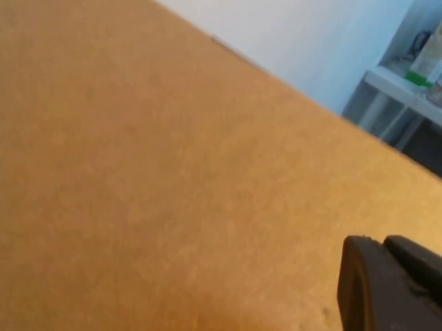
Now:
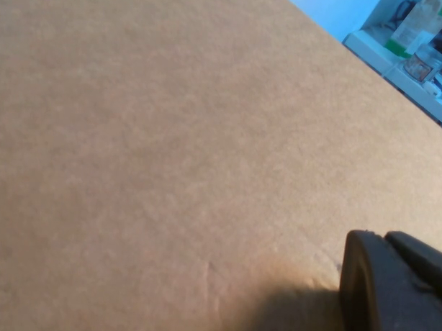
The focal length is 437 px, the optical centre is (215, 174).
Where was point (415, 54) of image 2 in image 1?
[436, 82]
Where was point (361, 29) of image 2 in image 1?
[379, 64]
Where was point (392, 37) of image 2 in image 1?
[411, 68]
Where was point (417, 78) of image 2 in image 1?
[441, 105]
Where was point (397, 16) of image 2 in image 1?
[414, 47]
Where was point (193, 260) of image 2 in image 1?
[183, 318]
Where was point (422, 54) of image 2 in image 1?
out of view
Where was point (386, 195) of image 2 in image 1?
hidden
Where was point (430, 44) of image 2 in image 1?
out of view
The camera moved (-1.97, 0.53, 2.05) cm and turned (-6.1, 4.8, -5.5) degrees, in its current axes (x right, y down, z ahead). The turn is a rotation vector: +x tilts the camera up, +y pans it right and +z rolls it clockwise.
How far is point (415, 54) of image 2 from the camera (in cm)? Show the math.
Match in image 1: (436, 82)
Lens distortion: small
Corrected for the turn = (436, 82) rotated by (6.1, -4.8, 5.5) degrees = (406, 57)
Shift in x = 406 - 415 = -9 px, too small to triangulate
Depth ≈ 168.4 cm
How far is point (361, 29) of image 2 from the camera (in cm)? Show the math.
Match in image 1: (379, 64)
Lens distortion: small
Corrected for the turn = (379, 64) rotated by (6.1, -4.8, 5.5) degrees = (355, 32)
Shift in x = 355 - 361 = -6 px, too small to triangulate
Depth ≈ 170.7 cm
